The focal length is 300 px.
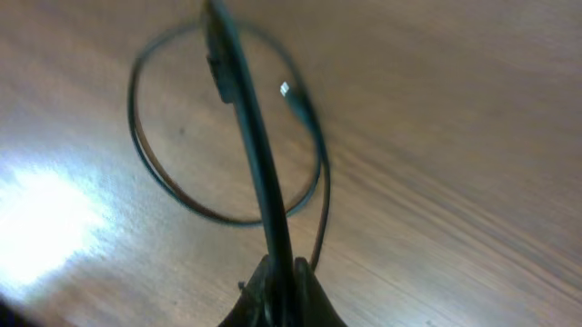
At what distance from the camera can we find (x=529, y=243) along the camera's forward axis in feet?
0.882

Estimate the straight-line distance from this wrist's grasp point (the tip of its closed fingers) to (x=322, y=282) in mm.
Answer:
216

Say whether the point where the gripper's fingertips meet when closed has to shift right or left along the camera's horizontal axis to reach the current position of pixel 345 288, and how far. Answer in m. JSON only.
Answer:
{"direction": "right", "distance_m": 0.056}

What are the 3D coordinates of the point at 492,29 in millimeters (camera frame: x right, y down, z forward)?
(203, -133, 291)

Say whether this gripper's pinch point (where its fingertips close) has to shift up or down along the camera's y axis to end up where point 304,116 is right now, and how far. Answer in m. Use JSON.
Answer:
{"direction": "up", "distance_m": 0.083}

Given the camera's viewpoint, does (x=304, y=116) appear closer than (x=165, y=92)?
Yes

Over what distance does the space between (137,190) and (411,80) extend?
1.034 feet

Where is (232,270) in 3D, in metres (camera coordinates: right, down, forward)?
(-0.058, 0.111, 0.304)

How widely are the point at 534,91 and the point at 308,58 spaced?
0.221m

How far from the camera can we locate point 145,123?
1.095 ft

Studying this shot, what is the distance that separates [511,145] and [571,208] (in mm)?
75

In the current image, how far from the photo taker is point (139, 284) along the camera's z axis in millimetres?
317

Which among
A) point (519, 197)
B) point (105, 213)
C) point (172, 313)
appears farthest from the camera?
point (105, 213)

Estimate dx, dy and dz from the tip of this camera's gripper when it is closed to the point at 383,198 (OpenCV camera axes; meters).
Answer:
(0.094, 0.001, 0.196)

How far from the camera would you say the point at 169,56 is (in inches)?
13.29

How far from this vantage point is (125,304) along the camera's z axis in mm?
317

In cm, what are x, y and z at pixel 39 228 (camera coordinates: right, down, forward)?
(-28.9, 7.7, 34.0)

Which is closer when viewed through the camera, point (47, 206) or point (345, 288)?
point (345, 288)

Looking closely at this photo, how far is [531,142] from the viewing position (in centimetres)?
27.7

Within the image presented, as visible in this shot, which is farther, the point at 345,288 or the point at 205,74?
the point at 205,74

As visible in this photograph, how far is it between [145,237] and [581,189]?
431 mm

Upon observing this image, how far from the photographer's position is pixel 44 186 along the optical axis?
0.344 meters

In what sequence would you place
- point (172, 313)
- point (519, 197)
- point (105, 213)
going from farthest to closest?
point (105, 213)
point (172, 313)
point (519, 197)

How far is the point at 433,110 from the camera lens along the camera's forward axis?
292 mm

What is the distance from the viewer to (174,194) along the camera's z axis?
321 mm

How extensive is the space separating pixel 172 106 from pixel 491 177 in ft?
1.106

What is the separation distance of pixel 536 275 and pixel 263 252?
25.4 cm
